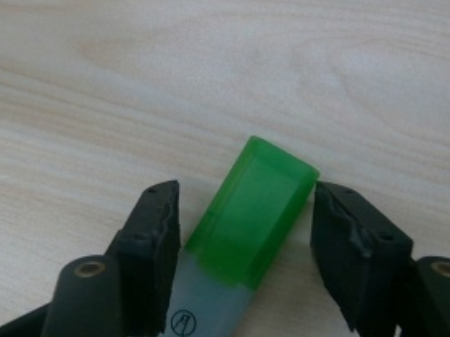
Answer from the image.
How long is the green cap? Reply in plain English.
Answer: It's about 4.3 centimetres long.
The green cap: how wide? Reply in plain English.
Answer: roughly 2.5 centimetres
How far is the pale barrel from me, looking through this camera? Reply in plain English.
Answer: Roughly 9.8 centimetres from the viewpoint.
